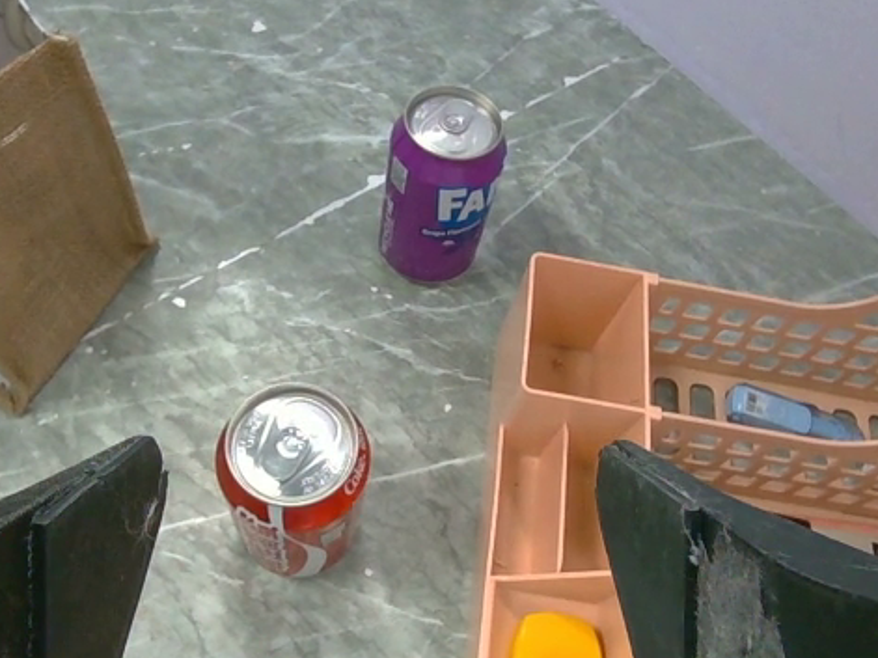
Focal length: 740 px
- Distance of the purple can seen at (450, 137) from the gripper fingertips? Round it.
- 28 cm
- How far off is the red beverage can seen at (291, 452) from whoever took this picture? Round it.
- 30 cm
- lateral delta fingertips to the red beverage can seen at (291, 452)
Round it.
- 4 cm to the left
